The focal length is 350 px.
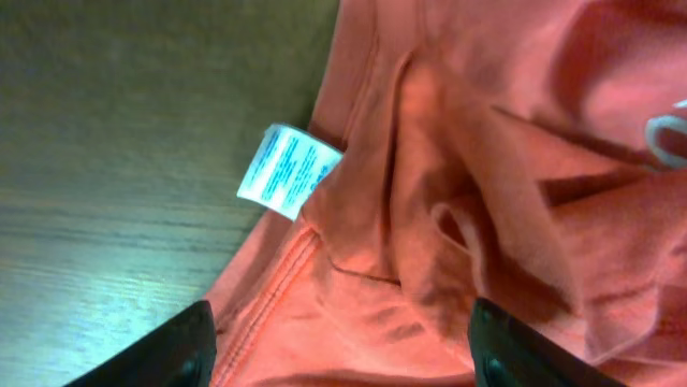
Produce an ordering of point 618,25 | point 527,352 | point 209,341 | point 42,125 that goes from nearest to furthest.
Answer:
point 527,352
point 209,341
point 618,25
point 42,125

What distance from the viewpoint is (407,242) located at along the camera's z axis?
0.136 meters

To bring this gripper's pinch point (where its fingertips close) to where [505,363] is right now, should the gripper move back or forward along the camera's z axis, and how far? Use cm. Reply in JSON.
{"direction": "back", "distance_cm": 1.9}

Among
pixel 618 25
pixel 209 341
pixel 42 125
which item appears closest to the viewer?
pixel 209 341

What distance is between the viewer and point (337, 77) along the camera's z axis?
0.446ft

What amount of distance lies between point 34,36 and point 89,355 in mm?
148

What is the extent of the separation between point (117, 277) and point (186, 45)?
0.110 meters

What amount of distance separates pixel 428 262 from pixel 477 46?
0.271 feet

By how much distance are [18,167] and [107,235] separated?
49 mm

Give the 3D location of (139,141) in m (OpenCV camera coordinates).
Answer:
(-0.088, -0.023, 0.148)

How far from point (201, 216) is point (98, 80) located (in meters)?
0.070

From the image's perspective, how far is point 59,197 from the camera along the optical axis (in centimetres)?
15.6

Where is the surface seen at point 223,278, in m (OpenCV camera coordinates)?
(-0.055, 0.038, 0.157)

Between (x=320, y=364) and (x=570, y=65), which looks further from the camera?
(x=320, y=364)

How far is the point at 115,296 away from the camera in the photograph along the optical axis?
16.4 centimetres

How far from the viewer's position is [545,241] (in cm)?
12.6

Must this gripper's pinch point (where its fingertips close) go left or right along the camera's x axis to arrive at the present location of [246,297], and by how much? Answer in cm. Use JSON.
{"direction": "left", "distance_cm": 4.3}

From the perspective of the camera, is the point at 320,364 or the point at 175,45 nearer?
the point at 175,45

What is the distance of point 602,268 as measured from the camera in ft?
0.429

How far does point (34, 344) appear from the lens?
0.568 ft

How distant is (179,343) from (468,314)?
103 millimetres

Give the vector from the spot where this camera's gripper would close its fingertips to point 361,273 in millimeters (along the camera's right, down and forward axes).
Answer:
(8, -2, 46)

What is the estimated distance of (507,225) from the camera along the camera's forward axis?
12.7 centimetres

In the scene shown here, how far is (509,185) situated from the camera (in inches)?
5.02

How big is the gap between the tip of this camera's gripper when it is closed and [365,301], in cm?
5.0

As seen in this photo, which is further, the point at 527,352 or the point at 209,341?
the point at 209,341

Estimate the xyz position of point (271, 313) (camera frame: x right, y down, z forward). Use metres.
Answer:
(-0.032, 0.052, 0.151)
